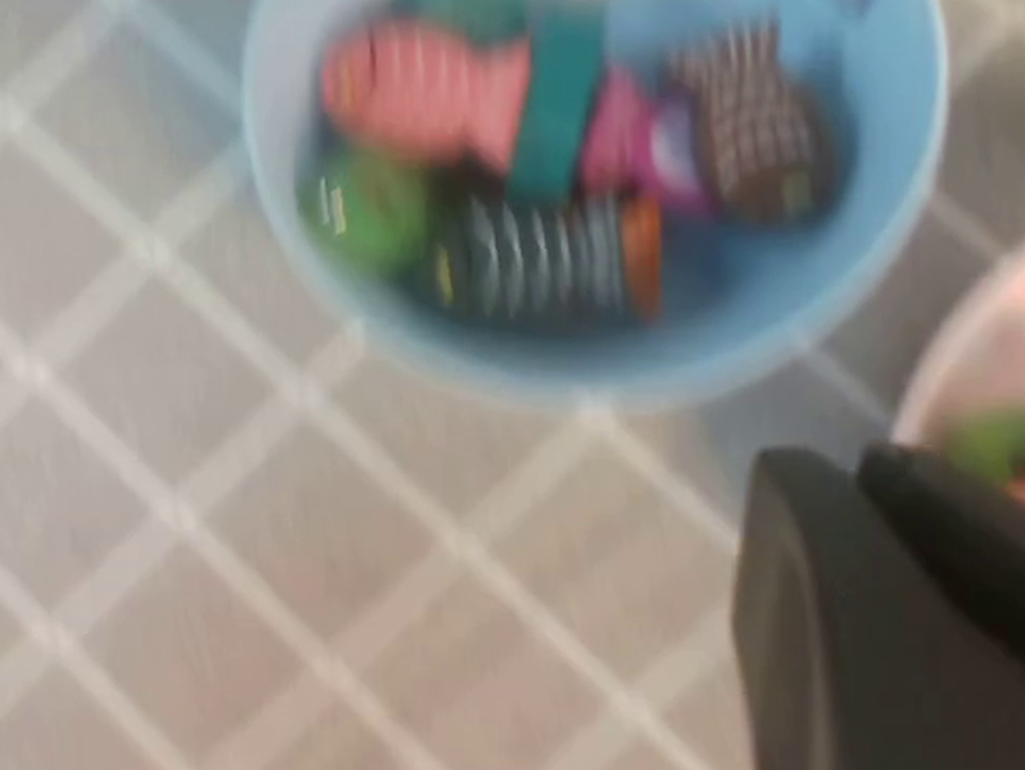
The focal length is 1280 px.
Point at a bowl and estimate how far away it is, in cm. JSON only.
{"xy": [322, 9], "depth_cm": 24.8}
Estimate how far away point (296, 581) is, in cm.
26.7
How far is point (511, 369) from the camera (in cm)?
22.2
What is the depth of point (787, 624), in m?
0.101
